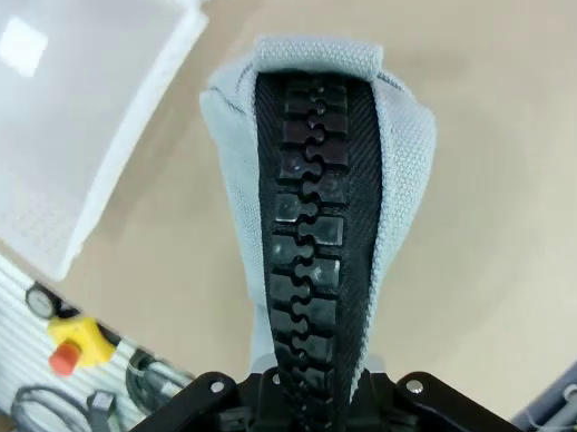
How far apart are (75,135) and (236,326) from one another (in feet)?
0.71

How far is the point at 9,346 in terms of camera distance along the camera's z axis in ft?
1.90

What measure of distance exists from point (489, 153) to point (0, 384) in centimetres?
91.3

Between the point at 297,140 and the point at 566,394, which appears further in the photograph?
the point at 566,394

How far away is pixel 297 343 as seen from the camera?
0.07 meters

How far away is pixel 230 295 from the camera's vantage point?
341mm

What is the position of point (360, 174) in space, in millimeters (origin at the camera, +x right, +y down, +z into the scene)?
(13, -8, 73)

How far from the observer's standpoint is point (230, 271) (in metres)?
0.33

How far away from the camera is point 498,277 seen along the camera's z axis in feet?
1.06

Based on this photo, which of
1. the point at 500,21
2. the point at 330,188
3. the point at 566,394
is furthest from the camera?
the point at 566,394

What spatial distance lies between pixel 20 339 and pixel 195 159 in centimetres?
54.0

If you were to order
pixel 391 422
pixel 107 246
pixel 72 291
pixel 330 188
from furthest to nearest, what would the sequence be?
pixel 72 291, pixel 107 246, pixel 391 422, pixel 330 188

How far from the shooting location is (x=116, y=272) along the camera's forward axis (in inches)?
13.36

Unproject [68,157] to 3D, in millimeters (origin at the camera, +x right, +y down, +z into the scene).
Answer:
(-181, -48, 297)

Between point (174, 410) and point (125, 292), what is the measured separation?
0.28 metres

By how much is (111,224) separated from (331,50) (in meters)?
0.29

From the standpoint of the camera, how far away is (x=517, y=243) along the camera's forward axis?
1.015ft

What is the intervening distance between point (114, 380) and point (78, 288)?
1.018 feet

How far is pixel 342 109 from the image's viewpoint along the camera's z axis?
0.245 ft

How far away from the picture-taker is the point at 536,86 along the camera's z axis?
10.12 inches

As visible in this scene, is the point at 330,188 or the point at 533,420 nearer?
the point at 330,188

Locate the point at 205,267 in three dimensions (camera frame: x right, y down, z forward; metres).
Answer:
(-0.069, 0.043, 0.332)

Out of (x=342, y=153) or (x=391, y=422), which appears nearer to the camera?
(x=342, y=153)
